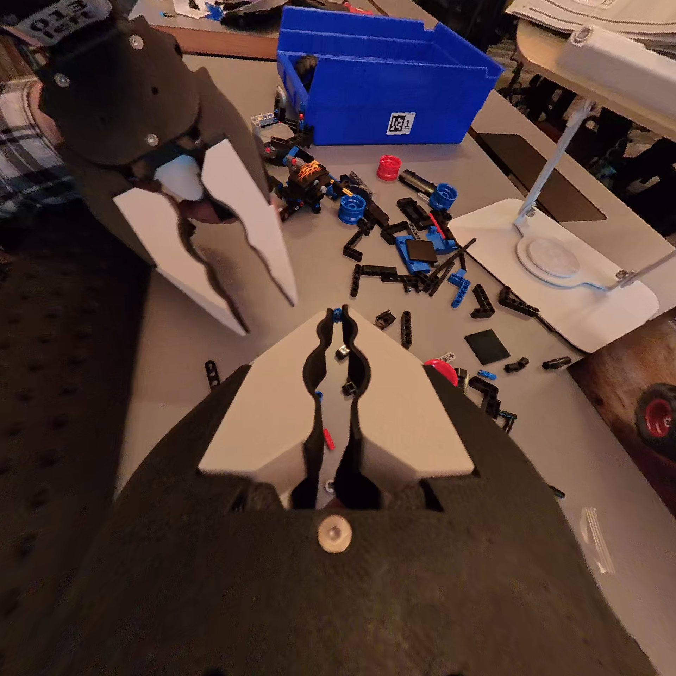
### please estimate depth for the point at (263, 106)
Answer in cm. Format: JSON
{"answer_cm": 47.8}

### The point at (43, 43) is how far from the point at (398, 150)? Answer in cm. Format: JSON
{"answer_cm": 43.8}

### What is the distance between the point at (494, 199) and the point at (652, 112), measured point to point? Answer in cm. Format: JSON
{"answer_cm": 20.9}

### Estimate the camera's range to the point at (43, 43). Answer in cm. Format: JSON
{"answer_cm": 12.4}

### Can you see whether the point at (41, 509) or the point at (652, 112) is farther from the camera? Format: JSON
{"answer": "point at (652, 112)"}

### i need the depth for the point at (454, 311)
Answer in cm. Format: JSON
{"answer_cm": 29.3}

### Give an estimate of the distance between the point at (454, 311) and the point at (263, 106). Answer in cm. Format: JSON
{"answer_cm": 47.6}

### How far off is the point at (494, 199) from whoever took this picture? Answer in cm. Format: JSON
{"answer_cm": 41.4}

